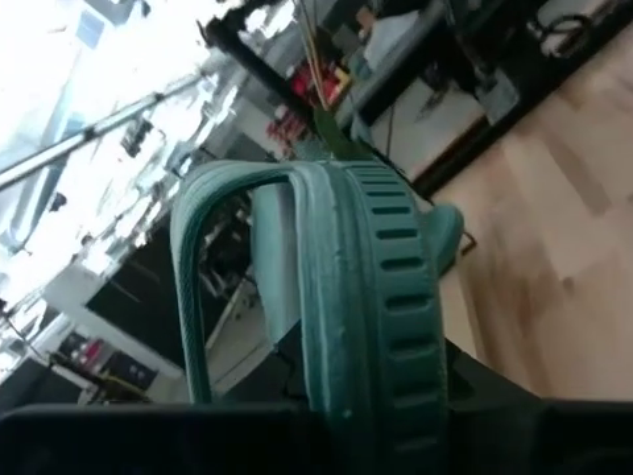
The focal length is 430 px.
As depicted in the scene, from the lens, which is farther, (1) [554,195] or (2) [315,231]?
(1) [554,195]

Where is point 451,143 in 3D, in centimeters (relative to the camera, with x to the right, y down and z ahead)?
(21.4, -14.9, 67.8)

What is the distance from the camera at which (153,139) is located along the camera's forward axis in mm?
4170

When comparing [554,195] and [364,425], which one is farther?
[554,195]

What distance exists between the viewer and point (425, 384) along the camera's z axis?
0.062 metres

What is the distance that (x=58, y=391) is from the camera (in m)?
2.531

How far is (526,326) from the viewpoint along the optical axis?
1.098 feet

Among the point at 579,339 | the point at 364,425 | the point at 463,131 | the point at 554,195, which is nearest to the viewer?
the point at 364,425

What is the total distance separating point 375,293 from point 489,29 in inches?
23.18

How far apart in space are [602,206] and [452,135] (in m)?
0.374

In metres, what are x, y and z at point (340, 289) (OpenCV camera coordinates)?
(0.004, 0.008, 0.065)

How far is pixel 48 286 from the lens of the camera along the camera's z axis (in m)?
4.111

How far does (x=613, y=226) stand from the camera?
0.325 meters

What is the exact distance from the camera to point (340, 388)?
0.199 ft

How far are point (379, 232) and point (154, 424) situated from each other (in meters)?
0.045

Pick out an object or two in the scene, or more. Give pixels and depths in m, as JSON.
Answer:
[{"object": "ribbed sole", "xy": [396, 304], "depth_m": 0.066}]

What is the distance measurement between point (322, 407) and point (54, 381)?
3.072 m

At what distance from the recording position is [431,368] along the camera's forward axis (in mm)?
63
